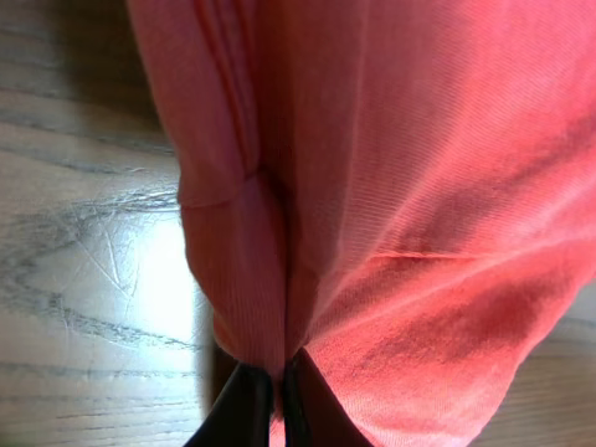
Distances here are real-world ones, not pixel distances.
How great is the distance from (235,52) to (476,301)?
0.148 metres

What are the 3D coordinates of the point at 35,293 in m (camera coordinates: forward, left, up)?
(0.127, 0.086, -0.023)

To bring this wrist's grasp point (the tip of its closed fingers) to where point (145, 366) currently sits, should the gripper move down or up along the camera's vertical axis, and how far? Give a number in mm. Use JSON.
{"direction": "down", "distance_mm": 22}

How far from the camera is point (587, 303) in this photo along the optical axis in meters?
0.225

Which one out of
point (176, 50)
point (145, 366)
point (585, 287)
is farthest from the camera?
point (585, 287)

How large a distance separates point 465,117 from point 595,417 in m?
0.271

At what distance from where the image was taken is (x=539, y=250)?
0.182 metres

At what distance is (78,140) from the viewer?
4.40 inches

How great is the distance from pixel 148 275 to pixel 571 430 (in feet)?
1.013

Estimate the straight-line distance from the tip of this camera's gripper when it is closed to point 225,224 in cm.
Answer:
4.2

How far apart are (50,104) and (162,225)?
0.047 m

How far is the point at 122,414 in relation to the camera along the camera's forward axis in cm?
15.9

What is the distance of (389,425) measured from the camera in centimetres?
20.6

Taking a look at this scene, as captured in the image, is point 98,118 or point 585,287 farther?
point 585,287

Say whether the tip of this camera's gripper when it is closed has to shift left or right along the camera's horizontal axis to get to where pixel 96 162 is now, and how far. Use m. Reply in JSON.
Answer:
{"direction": "left", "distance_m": 0.053}

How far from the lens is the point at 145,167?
0.121 meters

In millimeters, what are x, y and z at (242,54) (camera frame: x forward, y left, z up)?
(111, 16, 47)

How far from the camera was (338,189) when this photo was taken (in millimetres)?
133

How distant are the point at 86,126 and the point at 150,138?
0.058ft

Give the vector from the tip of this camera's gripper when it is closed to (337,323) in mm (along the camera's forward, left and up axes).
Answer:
(66, -22, -6)

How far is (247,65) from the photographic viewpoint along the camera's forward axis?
0.370ft

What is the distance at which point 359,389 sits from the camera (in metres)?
0.187

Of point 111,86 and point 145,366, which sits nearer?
point 111,86

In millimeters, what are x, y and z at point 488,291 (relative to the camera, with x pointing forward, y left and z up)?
(185, -85, -30)

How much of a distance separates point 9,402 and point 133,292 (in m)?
0.064

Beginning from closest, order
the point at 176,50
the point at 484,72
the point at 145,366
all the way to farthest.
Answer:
the point at 176,50, the point at 484,72, the point at 145,366

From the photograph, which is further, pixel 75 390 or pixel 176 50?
pixel 75 390
